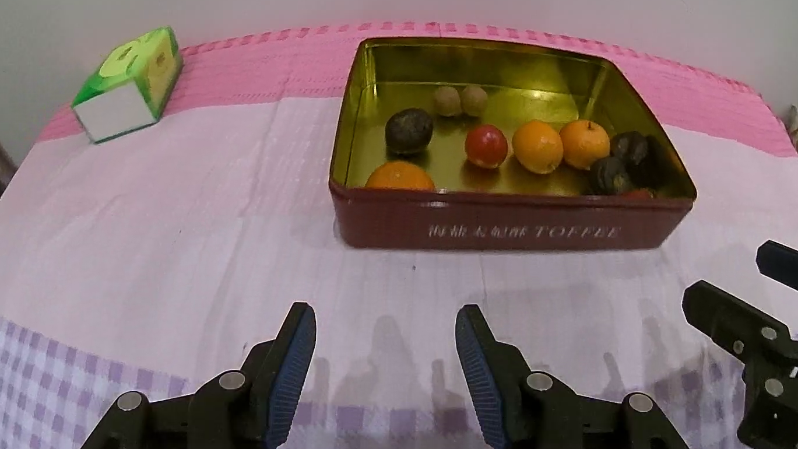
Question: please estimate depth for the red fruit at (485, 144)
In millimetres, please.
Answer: About 226 millimetres.

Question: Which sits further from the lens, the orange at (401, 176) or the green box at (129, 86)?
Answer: The green box is more distant.

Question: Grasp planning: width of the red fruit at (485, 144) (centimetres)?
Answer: Maybe 3.0 centimetres.

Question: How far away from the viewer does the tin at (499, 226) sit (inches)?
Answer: It's 7.3 inches away.

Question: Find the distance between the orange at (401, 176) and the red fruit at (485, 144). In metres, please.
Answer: About 0.068 metres apart.

